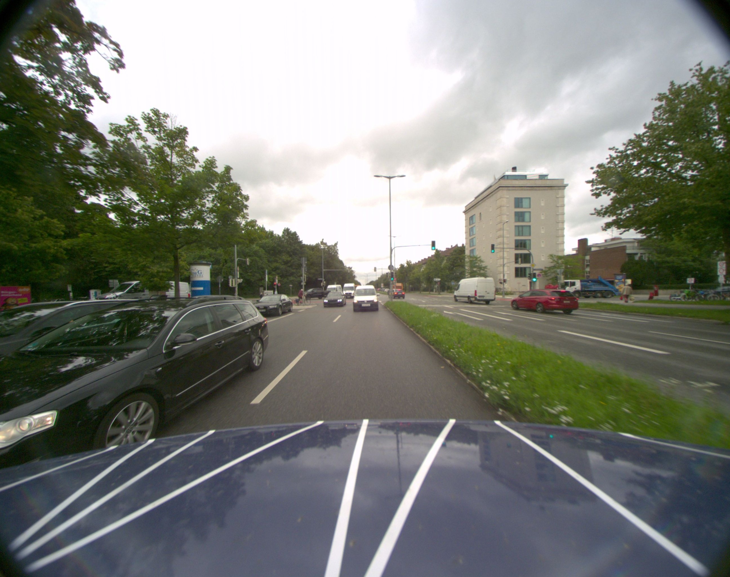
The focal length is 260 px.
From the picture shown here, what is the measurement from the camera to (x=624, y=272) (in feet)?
168

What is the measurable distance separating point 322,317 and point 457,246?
72759mm

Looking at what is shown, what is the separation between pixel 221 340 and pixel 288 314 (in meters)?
14.7

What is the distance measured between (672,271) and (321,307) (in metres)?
71.5

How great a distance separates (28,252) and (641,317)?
30.0m

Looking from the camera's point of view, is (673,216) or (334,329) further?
(673,216)

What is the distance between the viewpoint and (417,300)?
106 feet

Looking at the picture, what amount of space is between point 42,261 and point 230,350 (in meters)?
14.4

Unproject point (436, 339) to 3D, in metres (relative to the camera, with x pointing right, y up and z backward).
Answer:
(1.85, -1.25, -6.71)

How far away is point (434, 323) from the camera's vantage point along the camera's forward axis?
8837 mm

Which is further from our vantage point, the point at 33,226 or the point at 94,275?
the point at 94,275

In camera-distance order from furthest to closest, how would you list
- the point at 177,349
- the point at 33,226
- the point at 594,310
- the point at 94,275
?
the point at 94,275 > the point at 594,310 > the point at 33,226 > the point at 177,349

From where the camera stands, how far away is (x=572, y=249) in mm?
68203

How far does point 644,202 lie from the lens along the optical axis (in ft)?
43.5

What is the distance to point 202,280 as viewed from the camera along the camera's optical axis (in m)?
20.3

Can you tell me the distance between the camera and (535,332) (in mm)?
9104

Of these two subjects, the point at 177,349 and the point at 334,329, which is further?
the point at 334,329

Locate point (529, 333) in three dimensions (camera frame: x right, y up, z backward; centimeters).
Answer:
(561, -146, -881)

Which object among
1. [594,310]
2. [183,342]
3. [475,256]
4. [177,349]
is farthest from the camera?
[475,256]

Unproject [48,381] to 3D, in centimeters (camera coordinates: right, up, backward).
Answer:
(-302, -85, -243)

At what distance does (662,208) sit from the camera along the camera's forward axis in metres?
12.4

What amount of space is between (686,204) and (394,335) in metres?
13.6

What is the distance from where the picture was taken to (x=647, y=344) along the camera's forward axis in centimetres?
716
